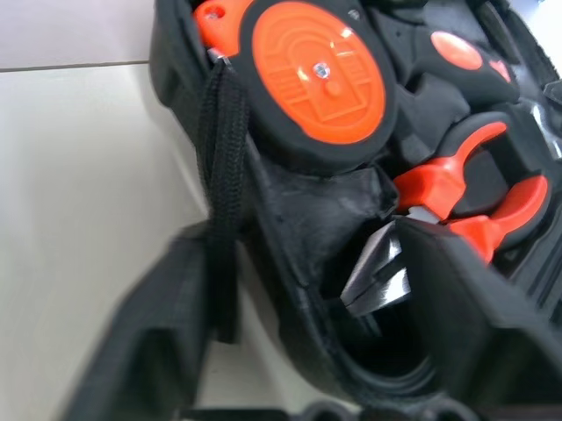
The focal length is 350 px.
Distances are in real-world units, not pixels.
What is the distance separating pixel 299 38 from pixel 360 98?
1.00 inches

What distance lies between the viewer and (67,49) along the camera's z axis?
109 mm

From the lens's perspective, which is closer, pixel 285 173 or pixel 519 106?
pixel 285 173

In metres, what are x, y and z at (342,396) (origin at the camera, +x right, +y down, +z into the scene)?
(0.015, 0.044, 0.082)

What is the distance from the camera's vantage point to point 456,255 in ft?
0.24

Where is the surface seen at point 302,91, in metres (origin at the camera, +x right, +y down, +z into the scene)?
(0.006, -0.034, 0.096)

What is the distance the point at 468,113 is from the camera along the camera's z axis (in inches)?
5.83

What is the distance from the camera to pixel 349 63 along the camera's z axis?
10.6 cm

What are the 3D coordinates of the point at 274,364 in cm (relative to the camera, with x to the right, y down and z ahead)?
(-0.2, 4.3, 9.7)

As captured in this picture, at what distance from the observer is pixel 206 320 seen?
7.9cm

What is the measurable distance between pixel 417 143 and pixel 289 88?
57 mm

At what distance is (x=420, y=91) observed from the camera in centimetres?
13.5

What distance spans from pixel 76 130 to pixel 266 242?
0.07 metres

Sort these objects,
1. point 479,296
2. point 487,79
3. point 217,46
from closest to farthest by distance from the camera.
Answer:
1. point 479,296
2. point 217,46
3. point 487,79

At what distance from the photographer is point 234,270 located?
86 mm

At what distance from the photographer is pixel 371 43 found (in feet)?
0.37

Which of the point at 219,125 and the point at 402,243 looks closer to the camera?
the point at 219,125

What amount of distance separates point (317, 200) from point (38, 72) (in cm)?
9.3

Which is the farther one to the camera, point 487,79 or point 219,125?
point 487,79

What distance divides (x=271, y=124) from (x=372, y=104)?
0.04 m

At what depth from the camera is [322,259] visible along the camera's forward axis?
95 millimetres

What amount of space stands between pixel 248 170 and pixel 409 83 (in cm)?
9.0

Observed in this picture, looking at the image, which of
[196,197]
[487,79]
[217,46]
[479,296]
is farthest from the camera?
[487,79]
